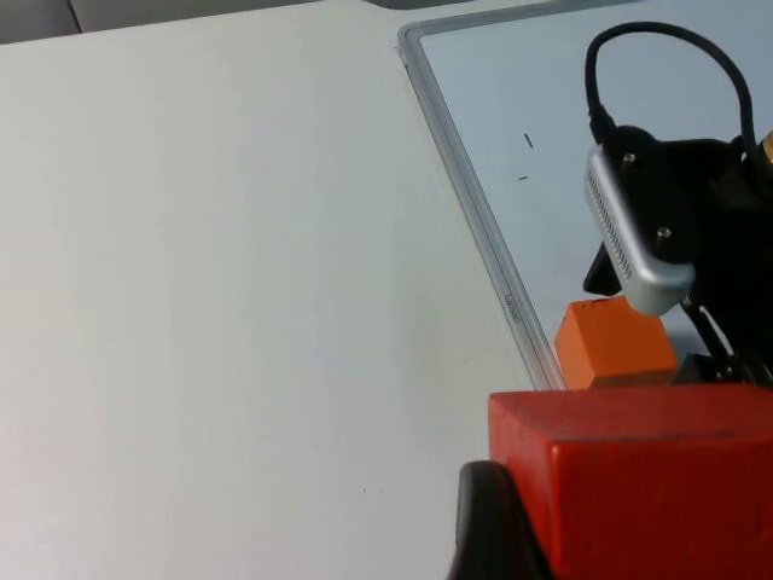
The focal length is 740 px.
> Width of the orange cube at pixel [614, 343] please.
2.7 inches
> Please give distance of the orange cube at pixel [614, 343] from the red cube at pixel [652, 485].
13.4 inches
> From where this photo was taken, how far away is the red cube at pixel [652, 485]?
3.7 inches
